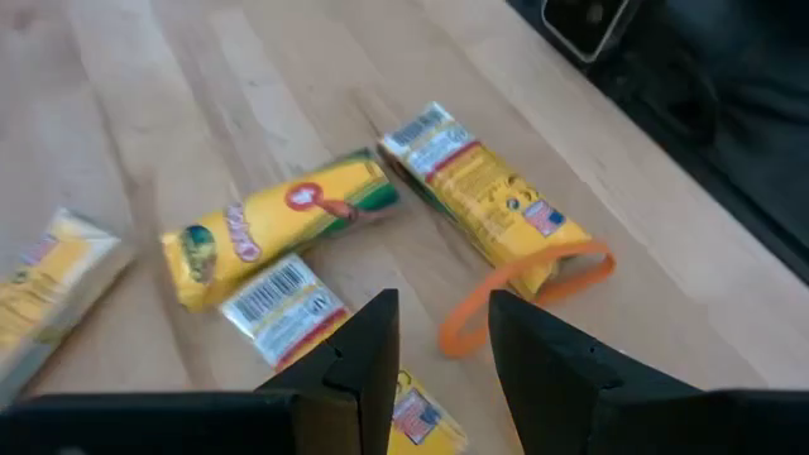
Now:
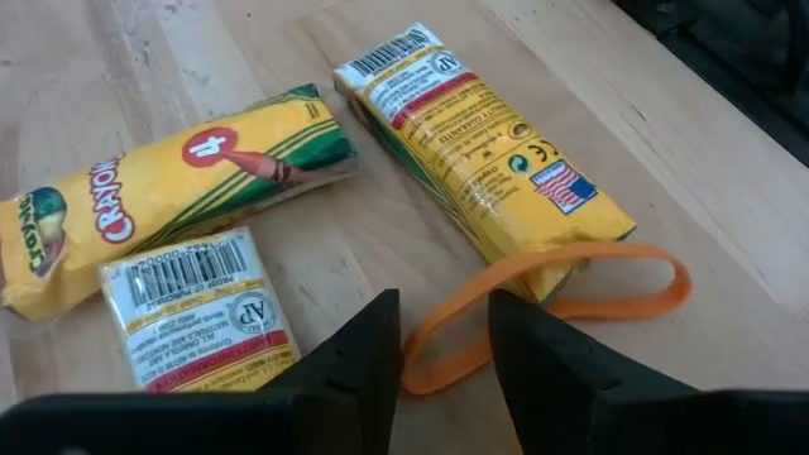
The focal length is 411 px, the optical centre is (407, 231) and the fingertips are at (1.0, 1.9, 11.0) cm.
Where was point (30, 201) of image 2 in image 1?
[189, 235]
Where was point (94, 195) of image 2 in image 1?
[232, 231]
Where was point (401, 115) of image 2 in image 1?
[431, 174]
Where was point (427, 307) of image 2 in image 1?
[453, 302]
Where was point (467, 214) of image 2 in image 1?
[481, 239]
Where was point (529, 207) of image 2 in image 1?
[522, 233]
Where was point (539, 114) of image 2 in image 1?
[528, 162]
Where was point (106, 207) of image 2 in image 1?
[241, 239]
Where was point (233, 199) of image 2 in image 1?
[322, 232]
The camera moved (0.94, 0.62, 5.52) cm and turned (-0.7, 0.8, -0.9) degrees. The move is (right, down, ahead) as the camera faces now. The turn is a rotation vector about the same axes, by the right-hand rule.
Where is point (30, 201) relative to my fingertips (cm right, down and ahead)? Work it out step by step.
In image 1: (189, 235)
Lens distortion: small
Without the rotation = (189, 235) rotated by (0.7, -0.8, 0.9) degrees = (182, 226)
Parallax in x = 182 - 30 = 152 px
Pixels from centre = 182 - 407 = -225 px
Depth = (focal length * move right - pixels from centre * move ahead) / parallax = (411 * 0.94 - (-225) * 5.52) / 152 = (386.34 - (-1242)) / 152 = 1628.34 / 152 = 10.7 cm
Right of the camera ~ -10.0 cm
Down from the camera ~ -0.8 cm
From the fingertips = (right, down, depth) - fingertips = (-10.0, -0.8, 10.7) - (1.0, 1.9, 11.0) = (-11.0, -2.7, -0.3) cm
Would the fingertips close on that exact spot? no
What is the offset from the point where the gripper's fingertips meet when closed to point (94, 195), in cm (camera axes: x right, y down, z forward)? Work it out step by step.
In image 1: (232, 231)
Lens distortion: small
Without the rotation = (232, 231) rotated by (0.7, -0.8, 0.9) degrees = (225, 223)
Parallax in x = 225 - 94 = 131 px
Pixels from centre = 225 - 407 = -182 px
Depth = (focal length * move right - pixels from centre * move ahead) / parallax = (411 * 0.94 - (-182) * 5.52) / 131 = (386.34 - (-1004.64)) / 131 = 1390.98 / 131 = 10.6 cm
Right of the camera = (x - centre x) * depth / focal length = (94 - 407) * 10.6 / 411 = -8.1 cm
Down from the camera = (y - centre y) * depth / focal length = (195 - 231) * 10.6 / 411 = -0.9 cm
From the fingertips = (right, down, depth) - fingertips = (-8.1, -0.9, 10.6) - (1.0, 1.9, 11.0) = (-9.1, -2.8, -0.4) cm
Would the fingertips close on that exact spot? no
